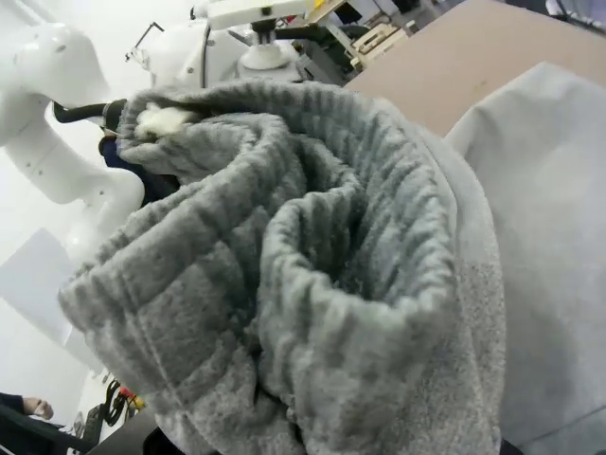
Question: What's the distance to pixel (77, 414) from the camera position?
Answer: 98.4 centimetres.

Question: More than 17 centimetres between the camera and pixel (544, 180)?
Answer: yes

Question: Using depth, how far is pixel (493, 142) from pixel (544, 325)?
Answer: About 19.3 centimetres apart.

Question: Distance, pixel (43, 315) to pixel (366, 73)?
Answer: Around 92.9 centimetres.

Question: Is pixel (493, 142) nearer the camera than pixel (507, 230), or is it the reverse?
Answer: I'd say pixel (507, 230).

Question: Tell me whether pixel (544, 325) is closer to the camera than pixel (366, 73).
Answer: yes

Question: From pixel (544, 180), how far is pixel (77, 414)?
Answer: Close to 150.7 centimetres.

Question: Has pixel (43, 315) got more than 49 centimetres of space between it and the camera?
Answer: yes

